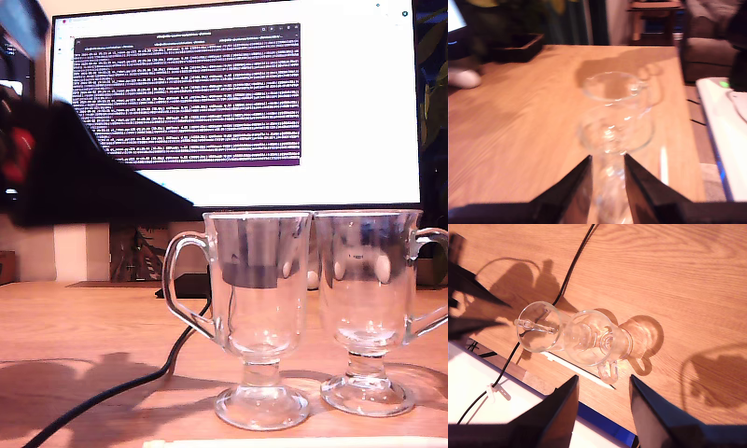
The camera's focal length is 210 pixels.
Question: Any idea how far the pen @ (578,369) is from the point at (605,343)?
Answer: 0.064 m

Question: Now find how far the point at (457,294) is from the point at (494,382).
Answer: 0.222 m

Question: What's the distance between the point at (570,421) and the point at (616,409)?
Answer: 0.233 m

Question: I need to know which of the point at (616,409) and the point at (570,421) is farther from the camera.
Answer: the point at (616,409)

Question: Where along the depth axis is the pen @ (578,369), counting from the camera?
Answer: 0.351 m

